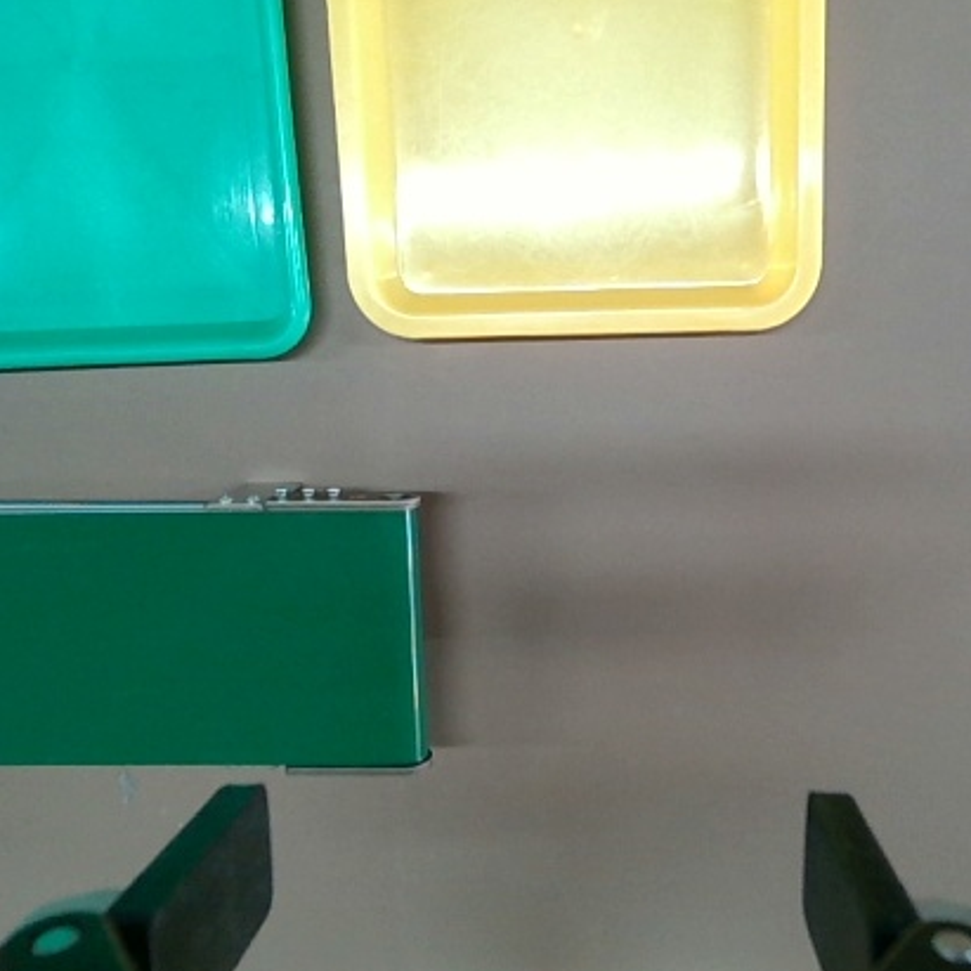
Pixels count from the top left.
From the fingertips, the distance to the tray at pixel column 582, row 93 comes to forty-five centimetres.
